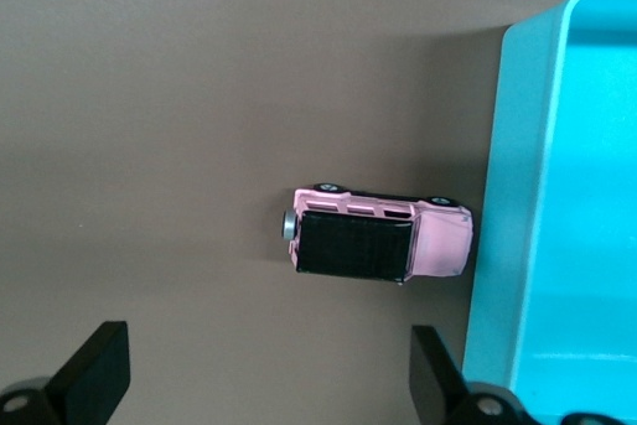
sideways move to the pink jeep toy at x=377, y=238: 5.3 centimetres to the right
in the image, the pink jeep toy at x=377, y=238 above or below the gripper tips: above
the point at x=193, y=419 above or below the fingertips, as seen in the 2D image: below
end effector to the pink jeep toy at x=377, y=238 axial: 11.1 centimetres
